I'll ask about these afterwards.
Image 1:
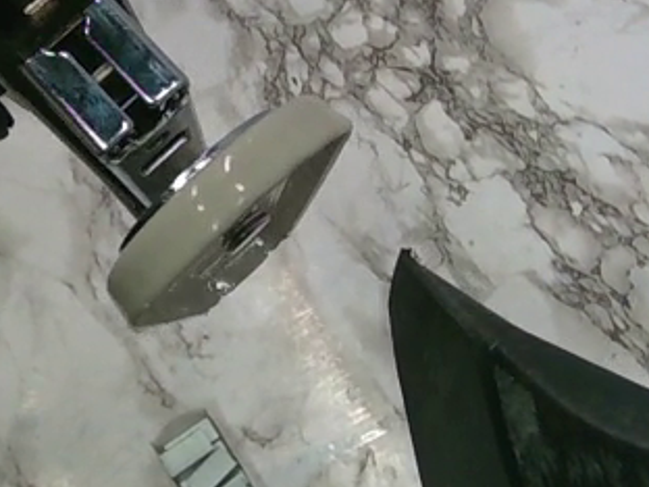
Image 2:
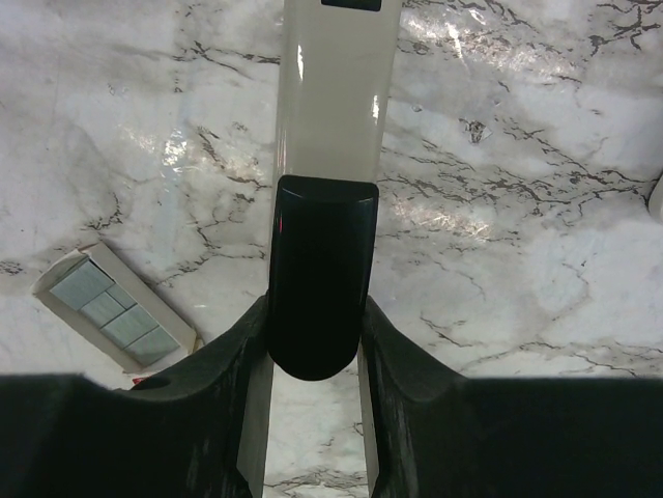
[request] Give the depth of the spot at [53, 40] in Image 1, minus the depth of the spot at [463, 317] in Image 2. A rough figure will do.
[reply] -73 mm
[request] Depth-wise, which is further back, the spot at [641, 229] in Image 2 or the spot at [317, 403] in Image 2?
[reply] the spot at [317, 403] in Image 2
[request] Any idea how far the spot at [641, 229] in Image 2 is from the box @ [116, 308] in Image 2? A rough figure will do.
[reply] about 207 mm
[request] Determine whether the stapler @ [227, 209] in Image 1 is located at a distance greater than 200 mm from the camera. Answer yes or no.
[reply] no
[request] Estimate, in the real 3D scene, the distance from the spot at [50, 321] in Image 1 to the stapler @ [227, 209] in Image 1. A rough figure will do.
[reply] about 365 mm
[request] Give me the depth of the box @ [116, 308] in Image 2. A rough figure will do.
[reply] about 161 mm
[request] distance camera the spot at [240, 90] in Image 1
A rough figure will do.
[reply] about 492 mm
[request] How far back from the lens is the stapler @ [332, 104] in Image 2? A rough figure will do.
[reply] about 105 mm
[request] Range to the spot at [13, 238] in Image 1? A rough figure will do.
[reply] about 458 mm
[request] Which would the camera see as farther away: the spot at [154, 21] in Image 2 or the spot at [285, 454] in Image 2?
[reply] the spot at [285, 454] in Image 2
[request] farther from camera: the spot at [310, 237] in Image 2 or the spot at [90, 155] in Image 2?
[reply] the spot at [90, 155] in Image 2
